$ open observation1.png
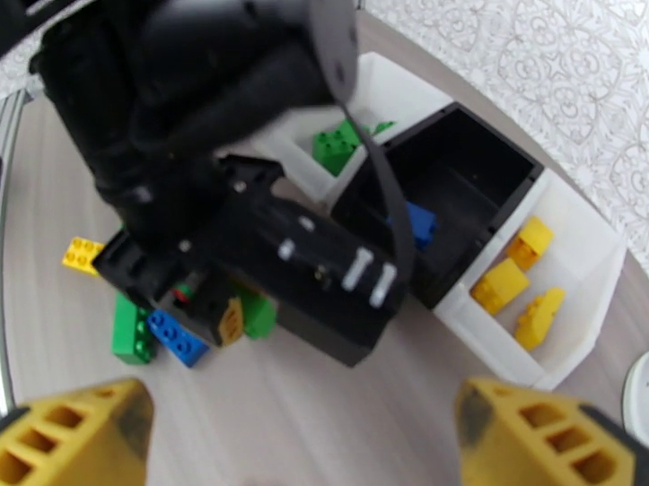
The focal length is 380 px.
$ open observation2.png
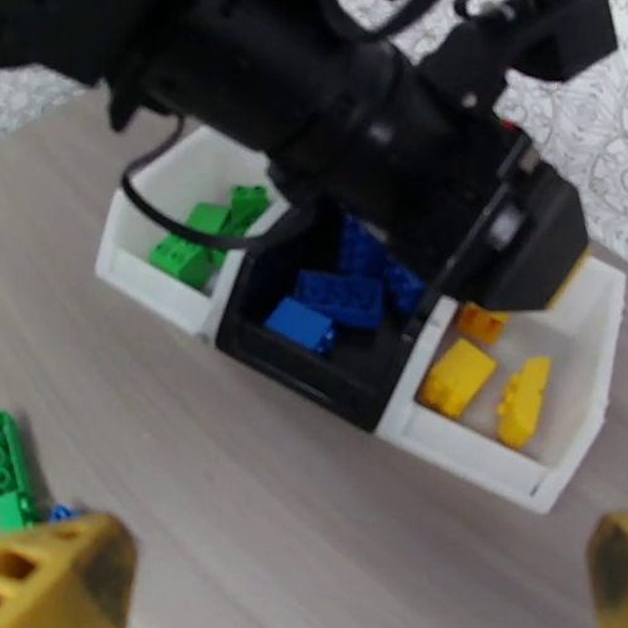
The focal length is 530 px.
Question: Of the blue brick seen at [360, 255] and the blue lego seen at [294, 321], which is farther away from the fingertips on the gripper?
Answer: The blue brick.

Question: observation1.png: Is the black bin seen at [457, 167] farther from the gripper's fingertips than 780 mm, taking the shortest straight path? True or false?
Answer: False.

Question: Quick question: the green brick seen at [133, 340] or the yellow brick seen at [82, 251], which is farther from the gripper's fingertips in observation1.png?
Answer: The yellow brick.

